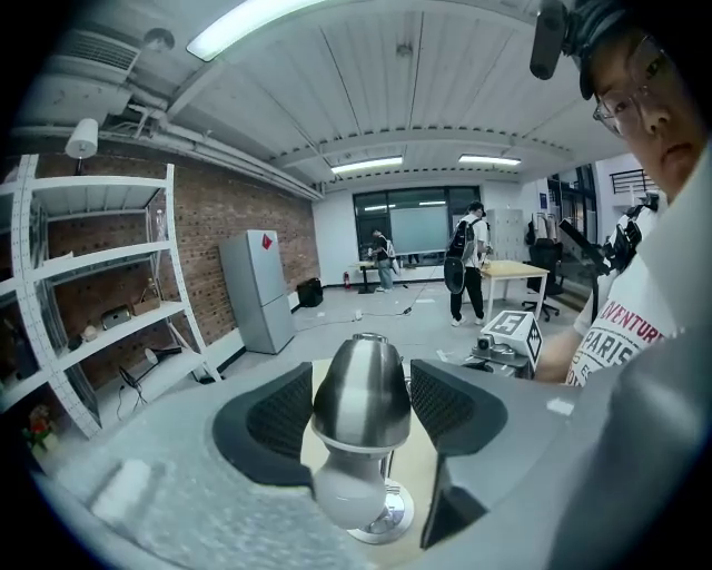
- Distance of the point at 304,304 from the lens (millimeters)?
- 3453 mm
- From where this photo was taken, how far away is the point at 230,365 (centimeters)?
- 161.8 cm
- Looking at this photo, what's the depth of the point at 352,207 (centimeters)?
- 420.9 cm
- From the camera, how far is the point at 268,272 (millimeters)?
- 1822 mm
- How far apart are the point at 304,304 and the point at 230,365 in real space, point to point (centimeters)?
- 195.4 cm
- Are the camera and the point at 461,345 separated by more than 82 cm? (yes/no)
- Yes
